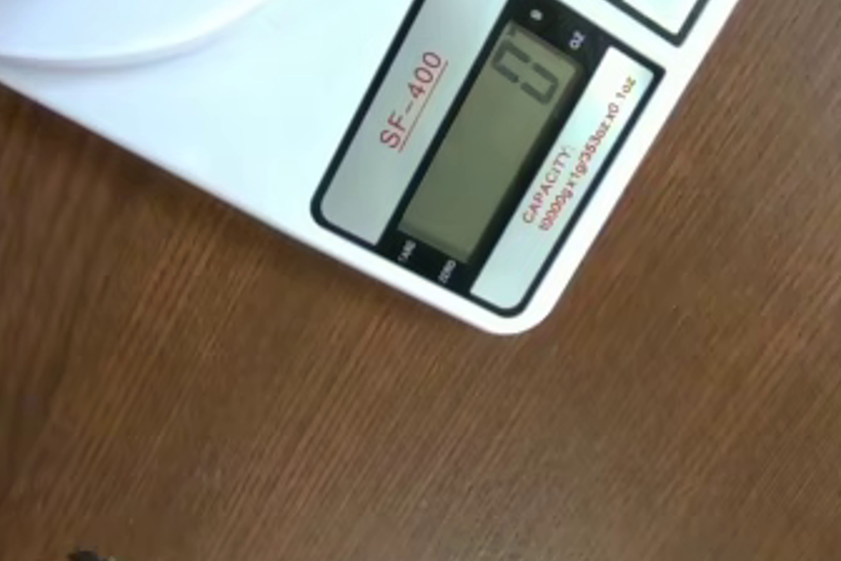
<question>Estimate the display at (526, 76)'s real width, not how big it looks in the image.</question>
<answer>0.018 meters.</answer>
<question>Please, the length of the display at (526, 76)?</question>
<answer>0.051 meters.</answer>
<question>Report the depth value at the display at (526, 76).</question>
<answer>0.180 meters.</answer>
